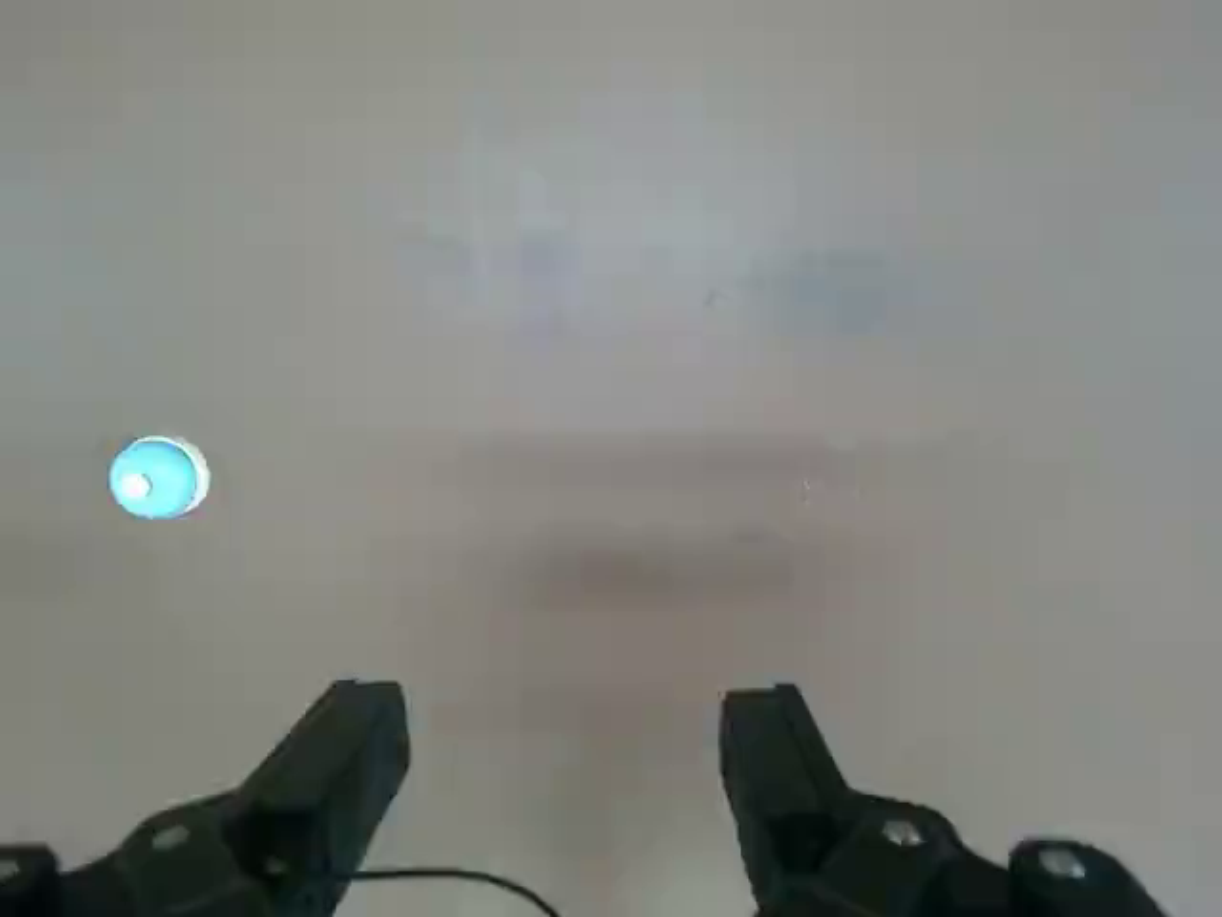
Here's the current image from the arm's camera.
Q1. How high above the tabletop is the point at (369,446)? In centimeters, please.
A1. Roughly 0.0 centimeters

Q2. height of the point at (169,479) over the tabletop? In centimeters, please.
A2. Roughly 2.8 centimeters

